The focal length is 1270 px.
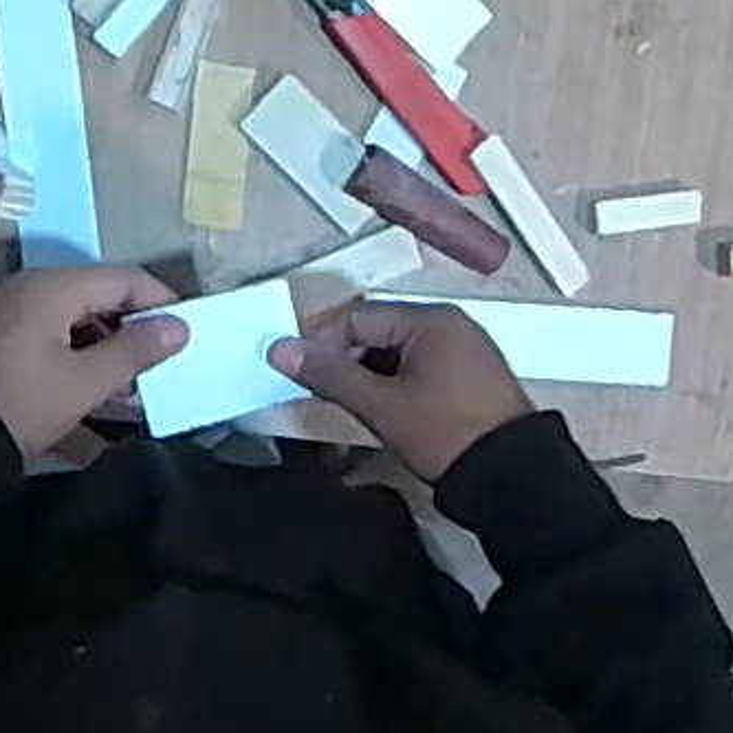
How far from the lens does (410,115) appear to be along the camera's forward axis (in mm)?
719

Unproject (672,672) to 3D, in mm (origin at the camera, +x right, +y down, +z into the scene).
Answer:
(116, 116, 483)

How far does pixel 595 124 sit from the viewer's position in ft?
2.48

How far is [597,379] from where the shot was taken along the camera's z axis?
76.0 cm

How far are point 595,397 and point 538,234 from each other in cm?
10.4

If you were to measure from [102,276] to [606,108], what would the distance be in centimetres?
35.2

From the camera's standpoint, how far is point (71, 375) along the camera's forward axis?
20.19 inches

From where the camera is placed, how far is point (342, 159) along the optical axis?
0.70 metres

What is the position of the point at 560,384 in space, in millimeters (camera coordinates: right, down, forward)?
(114, 11, 756)

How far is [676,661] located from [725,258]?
0.34m

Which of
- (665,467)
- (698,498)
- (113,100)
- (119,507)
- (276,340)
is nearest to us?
(119,507)

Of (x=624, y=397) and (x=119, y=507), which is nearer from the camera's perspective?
(x=119, y=507)

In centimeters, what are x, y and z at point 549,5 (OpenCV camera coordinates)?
(10.4, -20.7, 74.2)

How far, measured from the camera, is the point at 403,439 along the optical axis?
1.738 ft

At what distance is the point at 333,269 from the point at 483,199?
3.68 inches

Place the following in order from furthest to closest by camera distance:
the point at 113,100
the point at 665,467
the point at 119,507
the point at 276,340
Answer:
the point at 665,467 > the point at 113,100 > the point at 276,340 > the point at 119,507

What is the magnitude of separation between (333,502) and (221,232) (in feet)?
0.73

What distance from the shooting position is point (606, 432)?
76.6 cm

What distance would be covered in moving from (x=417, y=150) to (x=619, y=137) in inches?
4.87

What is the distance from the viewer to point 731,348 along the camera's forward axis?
78.7 centimetres

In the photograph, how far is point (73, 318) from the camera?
522mm

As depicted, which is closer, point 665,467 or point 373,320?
point 373,320

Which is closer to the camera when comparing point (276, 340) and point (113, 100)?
point (276, 340)
